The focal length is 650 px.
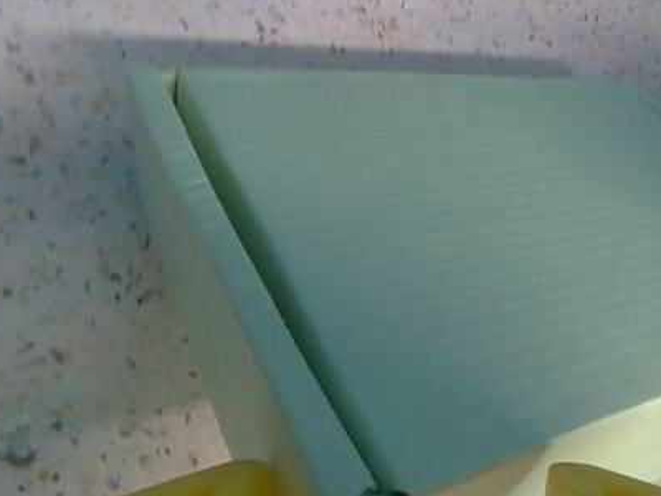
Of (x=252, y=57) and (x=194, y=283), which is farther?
(x=252, y=57)

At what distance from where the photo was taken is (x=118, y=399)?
0.150 meters

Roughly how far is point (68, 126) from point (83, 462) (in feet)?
0.254

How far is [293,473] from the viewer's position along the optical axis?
0.086 metres

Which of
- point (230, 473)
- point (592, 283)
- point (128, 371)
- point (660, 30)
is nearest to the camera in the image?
point (230, 473)

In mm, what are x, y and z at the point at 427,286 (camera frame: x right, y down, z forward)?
(16, 7, 108)

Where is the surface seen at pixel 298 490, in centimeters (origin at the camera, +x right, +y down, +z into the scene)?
(-0.4, 3.2, 8.6)

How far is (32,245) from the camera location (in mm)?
151

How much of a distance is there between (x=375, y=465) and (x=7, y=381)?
95mm

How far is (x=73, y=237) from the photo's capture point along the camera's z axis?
15.5 cm

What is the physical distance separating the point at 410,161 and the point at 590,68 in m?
0.154

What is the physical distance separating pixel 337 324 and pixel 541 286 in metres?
0.041

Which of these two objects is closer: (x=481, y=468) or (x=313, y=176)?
(x=481, y=468)

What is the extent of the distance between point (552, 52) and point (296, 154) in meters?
0.158

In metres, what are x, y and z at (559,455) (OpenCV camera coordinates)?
(0.036, 0.033, 0.097)

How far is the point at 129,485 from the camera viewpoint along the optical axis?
5.75 inches

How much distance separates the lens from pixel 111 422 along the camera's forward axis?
5.82 inches

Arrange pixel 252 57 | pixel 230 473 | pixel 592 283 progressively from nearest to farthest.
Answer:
pixel 230 473
pixel 592 283
pixel 252 57

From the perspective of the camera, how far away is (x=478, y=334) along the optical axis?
102mm

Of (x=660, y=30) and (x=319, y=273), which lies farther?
(x=660, y=30)

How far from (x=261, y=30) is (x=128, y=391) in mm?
106

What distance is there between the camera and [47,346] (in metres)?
0.147

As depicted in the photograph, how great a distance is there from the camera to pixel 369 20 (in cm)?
20.6
